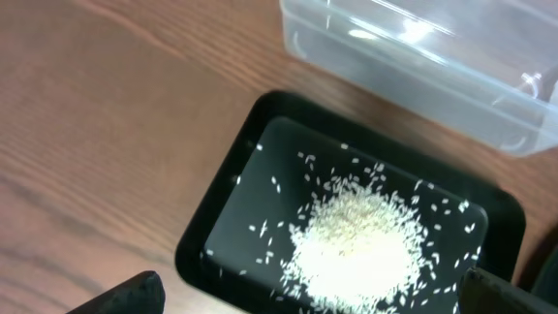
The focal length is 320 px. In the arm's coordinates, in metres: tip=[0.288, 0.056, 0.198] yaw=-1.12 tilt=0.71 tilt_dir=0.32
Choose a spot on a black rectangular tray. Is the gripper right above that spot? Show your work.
Black rectangular tray: at (289, 125)
Going straight down, the gripper lands at: (286, 264)
Error right in the picture ≈ -0.001 m
Error up in the picture ≈ 0.137 m
Picture right, in the arm's axes = (cos(yaw), sin(yaw)) = (cos(-1.12), sin(-1.12)) = (0.436, -0.900)
Picture up, in the arm's axes = (-sin(yaw), cos(yaw)) = (0.900, 0.436)
Move = error right × picture right + error up × picture up = -0.001 × (0.436, -0.900) + 0.137 × (0.900, 0.436) = (0.123, 0.061) m
Target = tip + move = (0.288, 0.056) + (0.123, 0.061) = (0.411, 0.117) m
Length of the move = √(0.123² + 0.061²) = 0.137 m
Lined up (within 0.02 m)? 0.137 ≥ 0.02, so no
